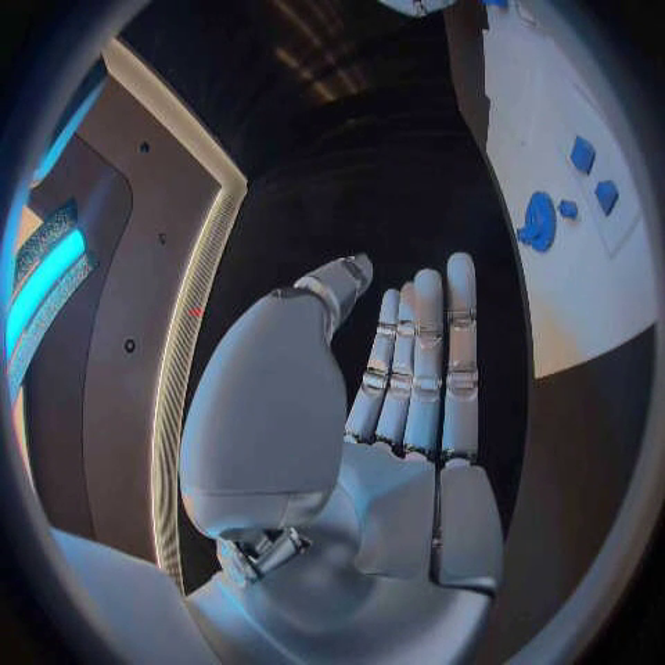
Give the 3D distance separating the spot at pixel (281, 182) and the spot at pixel (323, 229).
(A) 64.1 centimetres
(B) 131.5 centimetres
(C) 269.7 centimetres
(D) 31.3 centimetres
(A) 64.1 centimetres
Give the 3D distance separating the spot at pixel (261, 209) and the spot at pixel (353, 226).
(A) 345.3 centimetres
(B) 80.3 centimetres
(C) 166.5 centimetres
(B) 80.3 centimetres
Give the 3D distance separating the spot at pixel (352, 187) and the spot at pixel (211, 236).
(A) 205.7 centimetres
(B) 120.9 centimetres
(C) 350.1 centimetres
(D) 595.9 centimetres
(B) 120.9 centimetres
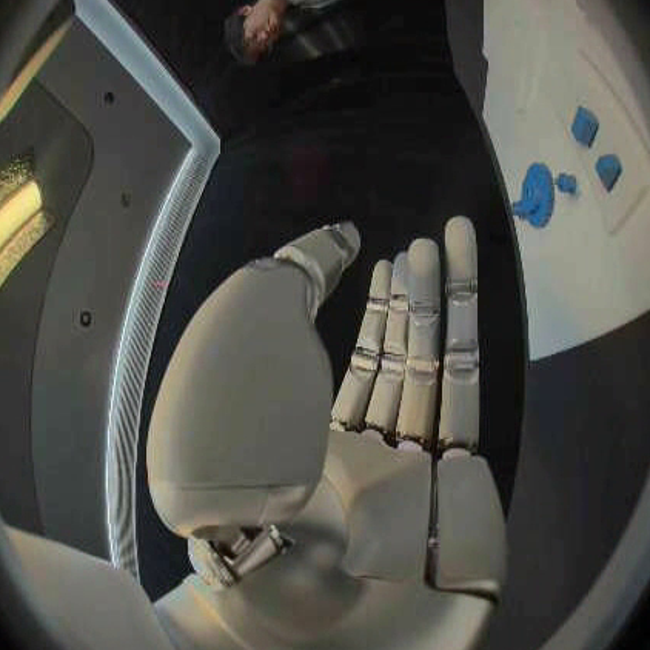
Give the 3D distance separating the spot at pixel (174, 173) and the spot at pixel (298, 196).
(A) 121.7 centimetres
(B) 73.3 centimetres
(A) 121.7 centimetres
Give the 3D distance separating the spot at pixel (239, 148) and the spot at pixel (253, 79).
(A) 95.4 centimetres
(B) 27.3 centimetres
(C) 41.4 centimetres
(D) 62.9 centimetres
(C) 41.4 centimetres
Give the 3D distance separating the spot at pixel (481, 184) and the spot at pixel (180, 296).
(A) 148.8 centimetres
(B) 29.5 centimetres
(C) 86.8 centimetres
(D) 50.6 centimetres
(A) 148.8 centimetres
